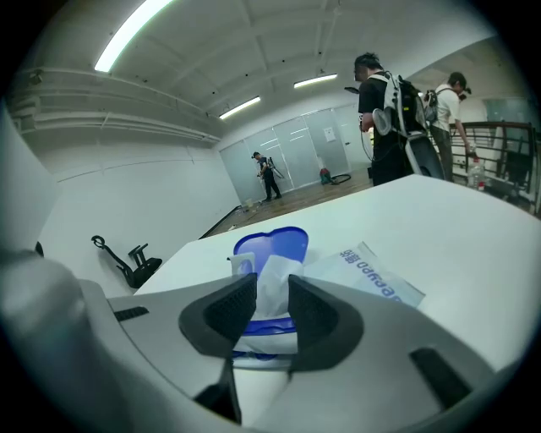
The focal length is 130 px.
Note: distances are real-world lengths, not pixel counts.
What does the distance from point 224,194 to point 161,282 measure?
4.120 meters

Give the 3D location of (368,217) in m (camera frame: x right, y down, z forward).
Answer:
(0.194, 0.009, 0.224)

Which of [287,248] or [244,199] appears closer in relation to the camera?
[287,248]

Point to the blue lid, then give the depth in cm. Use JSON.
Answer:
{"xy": [275, 242], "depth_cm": 18.2}

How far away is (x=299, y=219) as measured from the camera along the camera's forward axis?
331mm

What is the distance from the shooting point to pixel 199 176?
3.227 m

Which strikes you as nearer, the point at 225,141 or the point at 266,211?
the point at 266,211

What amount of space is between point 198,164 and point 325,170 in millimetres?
3679

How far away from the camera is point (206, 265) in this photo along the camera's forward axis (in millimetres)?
272

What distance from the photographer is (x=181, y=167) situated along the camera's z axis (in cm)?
268.2

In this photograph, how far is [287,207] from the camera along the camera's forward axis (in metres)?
2.774

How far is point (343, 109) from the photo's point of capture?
3106mm

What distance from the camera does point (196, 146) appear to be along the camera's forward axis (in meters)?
3.315

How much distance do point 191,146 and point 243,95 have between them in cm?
218.9

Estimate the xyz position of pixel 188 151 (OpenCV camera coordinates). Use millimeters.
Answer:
(-2360, -1727, 3003)

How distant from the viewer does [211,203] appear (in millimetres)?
3431

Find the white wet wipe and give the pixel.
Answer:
(278, 264)

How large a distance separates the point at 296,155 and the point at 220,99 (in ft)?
9.310

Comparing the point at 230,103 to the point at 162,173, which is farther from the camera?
the point at 230,103
